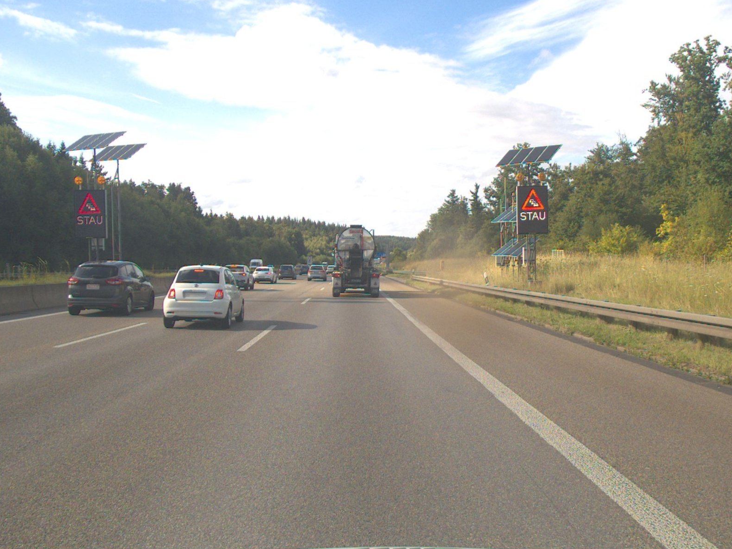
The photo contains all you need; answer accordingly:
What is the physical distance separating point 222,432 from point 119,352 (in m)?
7.03

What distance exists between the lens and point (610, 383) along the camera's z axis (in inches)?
398

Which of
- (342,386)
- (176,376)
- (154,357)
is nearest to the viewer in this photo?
(342,386)

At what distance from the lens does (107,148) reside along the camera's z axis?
32.8 metres

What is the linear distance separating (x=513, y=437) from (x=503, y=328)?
41.0 feet

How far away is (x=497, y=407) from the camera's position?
829 cm

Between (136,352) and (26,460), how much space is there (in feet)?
24.7

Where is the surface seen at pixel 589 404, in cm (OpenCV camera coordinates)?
(253, 141, 847)

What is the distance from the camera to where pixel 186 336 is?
17.1 meters

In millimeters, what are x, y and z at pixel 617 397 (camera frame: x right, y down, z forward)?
(3008, 1399, 8920)

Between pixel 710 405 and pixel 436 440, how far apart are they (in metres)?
3.86

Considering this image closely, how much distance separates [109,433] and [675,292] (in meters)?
19.5

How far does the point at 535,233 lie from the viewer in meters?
33.7

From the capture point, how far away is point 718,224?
52.7 meters

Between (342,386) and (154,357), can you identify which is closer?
(342,386)

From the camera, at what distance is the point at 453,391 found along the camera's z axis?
31.0 ft

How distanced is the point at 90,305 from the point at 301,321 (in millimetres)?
5920

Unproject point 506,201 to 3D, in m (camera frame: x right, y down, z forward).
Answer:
(7.52, -3.69, 39.87)

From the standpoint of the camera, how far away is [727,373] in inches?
414

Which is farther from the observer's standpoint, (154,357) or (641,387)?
(154,357)

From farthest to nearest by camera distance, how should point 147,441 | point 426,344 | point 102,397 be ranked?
point 426,344
point 102,397
point 147,441

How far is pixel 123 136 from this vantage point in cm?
3343

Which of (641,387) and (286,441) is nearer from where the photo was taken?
(286,441)
